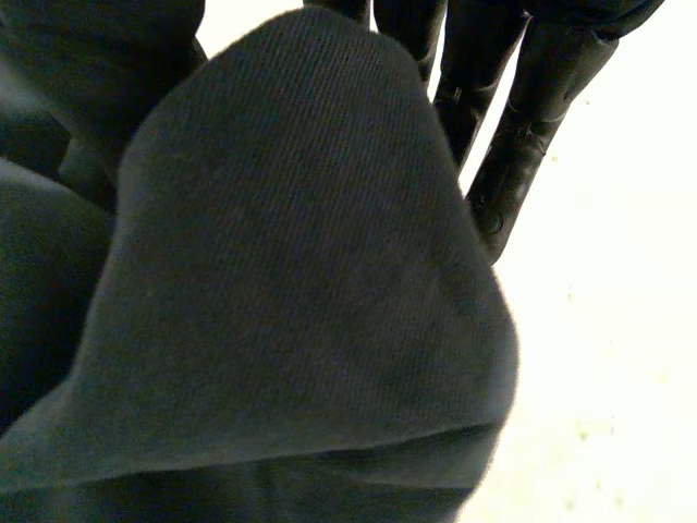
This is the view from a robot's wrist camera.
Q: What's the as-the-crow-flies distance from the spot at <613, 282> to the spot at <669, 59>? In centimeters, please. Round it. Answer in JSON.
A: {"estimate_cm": 44}
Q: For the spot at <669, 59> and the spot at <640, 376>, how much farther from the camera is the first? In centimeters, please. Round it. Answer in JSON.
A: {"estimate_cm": 21}
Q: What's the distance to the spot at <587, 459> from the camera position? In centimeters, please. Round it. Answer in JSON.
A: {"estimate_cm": 45}
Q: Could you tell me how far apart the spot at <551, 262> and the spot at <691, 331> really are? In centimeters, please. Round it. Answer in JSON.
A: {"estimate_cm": 18}
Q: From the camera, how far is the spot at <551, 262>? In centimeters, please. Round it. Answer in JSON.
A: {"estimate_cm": 54}
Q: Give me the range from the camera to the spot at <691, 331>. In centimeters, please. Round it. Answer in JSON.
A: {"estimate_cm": 51}
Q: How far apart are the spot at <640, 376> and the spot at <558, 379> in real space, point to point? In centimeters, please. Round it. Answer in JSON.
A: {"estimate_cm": 10}
